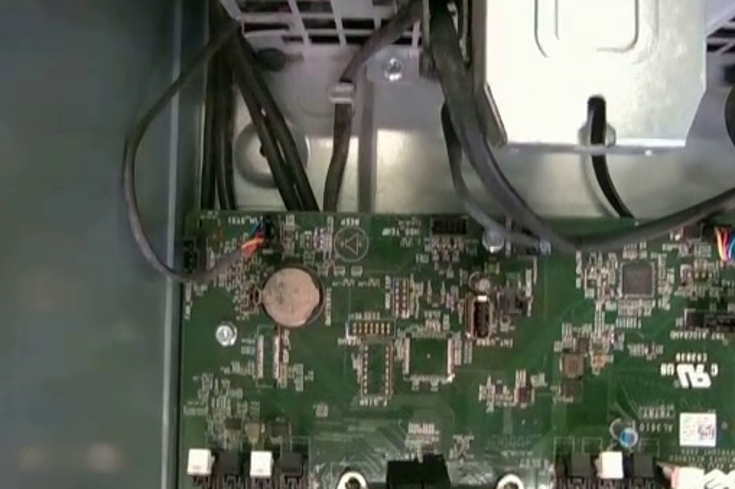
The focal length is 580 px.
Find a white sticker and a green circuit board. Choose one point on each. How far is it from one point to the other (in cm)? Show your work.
White sticker: at (698, 426), depth: about 20.2 cm
Green circuit board: at (522, 364), depth: about 20.3 cm
Difference across the image: about 6.7 cm
Depth difference = 20.3 - 20.2 = 0.1 cm
Straight-line distance = sqrt(difference across the image^2 + depth difference^2) = sqrt(6.7^2 + 0.1^2) = 6.7 cm
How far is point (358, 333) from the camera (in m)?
0.20
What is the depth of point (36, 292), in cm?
12.6
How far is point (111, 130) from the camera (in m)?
0.16
